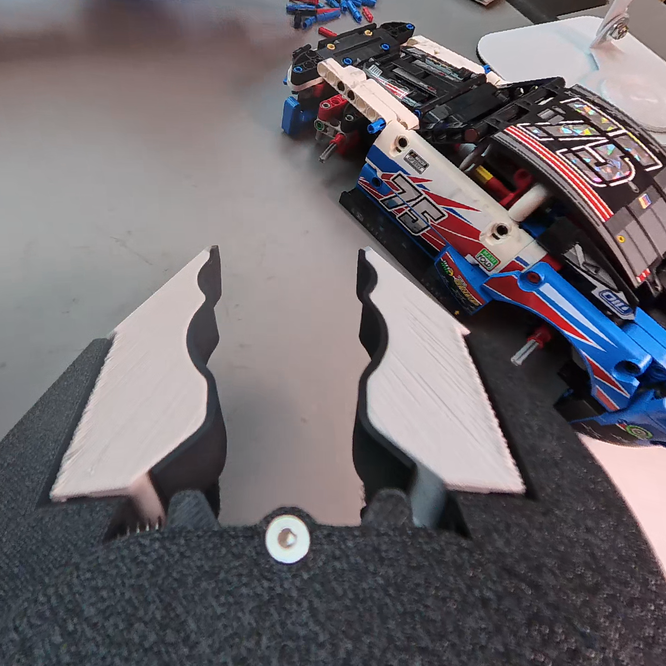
Pixel (303, 241) vs pixel (317, 26), which is nearer the lens?
Pixel (303, 241).
Find the distance between pixel (427, 391) and the camera.
8.3 centimeters.
please estimate depth for pixel (562, 134)
17.3 centimeters.
I want to know how far pixel (83, 618) is from the camera.
4.6 centimeters.
